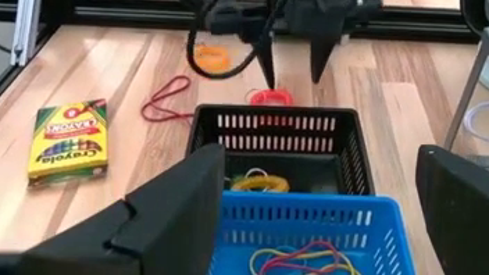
Which side of the frame must the yellow-and-green crayon box at x=70, y=146 be shifted toward so it is in line with the gripper?
Answer:
right
Which object is farther from the gripper's fingertips in 3D space, the black basket at x=300, y=143 or the blue basket at x=270, y=221?
Answer:
black basket
Say the robot moves its gripper 400 mm forward in the direction it's pointing. Would the fingertips end up short of where they'd be level with the yellow-and-green crayon box at x=70, y=146? Answer yes or no.
Answer:
no
The blue basket at x=270, y=221 is the goal: which vertical direction on screen gets the yellow-and-green crayon box at x=70, y=146 there?
Answer:
down
